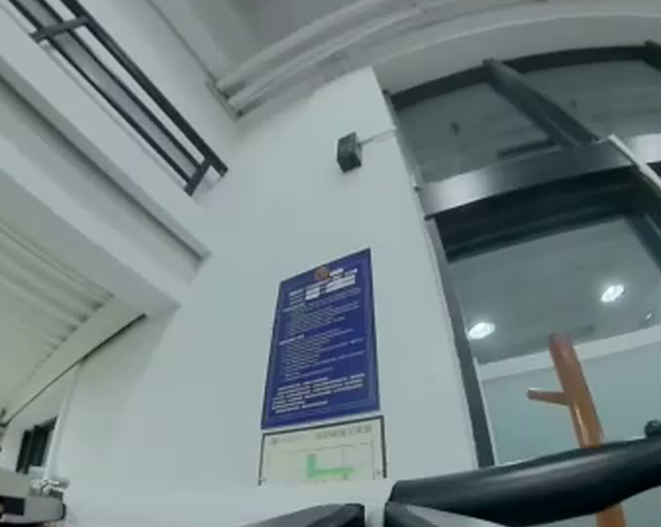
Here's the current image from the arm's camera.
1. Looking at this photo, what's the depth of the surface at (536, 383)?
roughly 67.5 cm
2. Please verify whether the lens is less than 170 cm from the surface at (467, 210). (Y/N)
Y
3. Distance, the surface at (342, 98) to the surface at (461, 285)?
roughly 160.3 cm
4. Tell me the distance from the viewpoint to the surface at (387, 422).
roughly 47.2 cm
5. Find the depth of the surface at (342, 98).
roughly 206.1 cm
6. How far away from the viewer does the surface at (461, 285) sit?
roughly 110.7 cm
